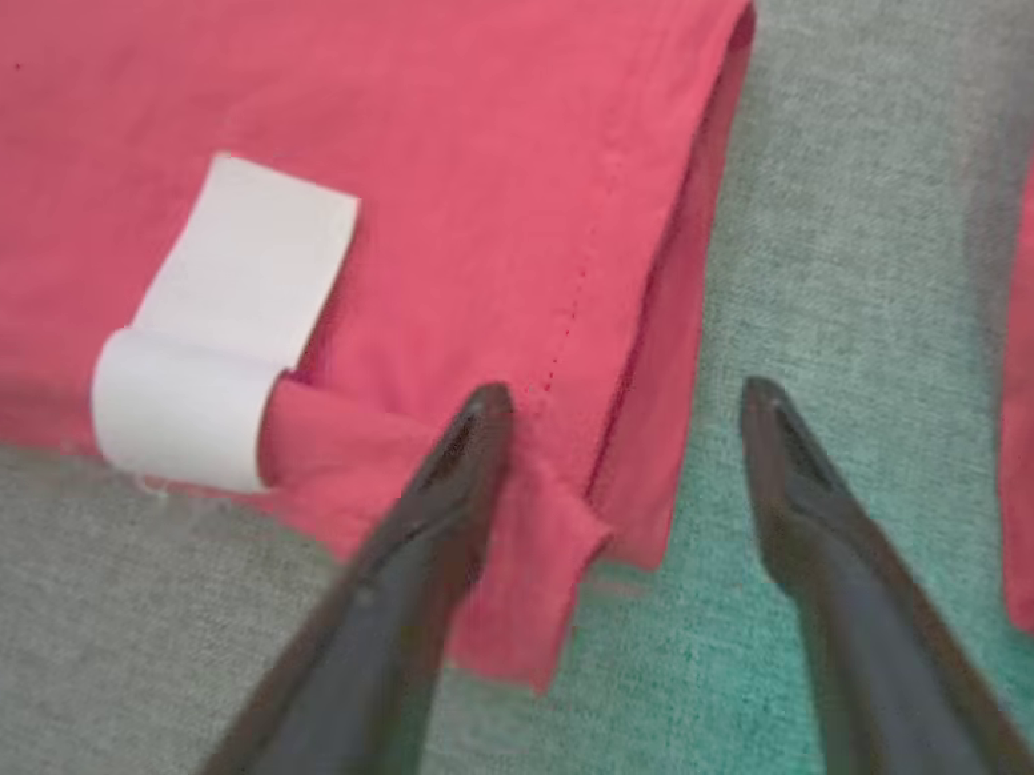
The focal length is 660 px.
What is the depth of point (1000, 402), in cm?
11.8
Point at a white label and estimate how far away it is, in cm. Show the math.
Position in the image: (227, 308)
Opposite edges: (162, 480), (270, 169)
Apparent size = √((270 − 162)² + (480 − 169)²) = 329 px
Real size ≈ 5.9 cm
Depth = focal length × real size ÷ apparent size = 660 × 5.9 ÷ 329 = 11.8 cm
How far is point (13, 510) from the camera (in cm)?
12.1
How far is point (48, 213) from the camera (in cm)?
12.5
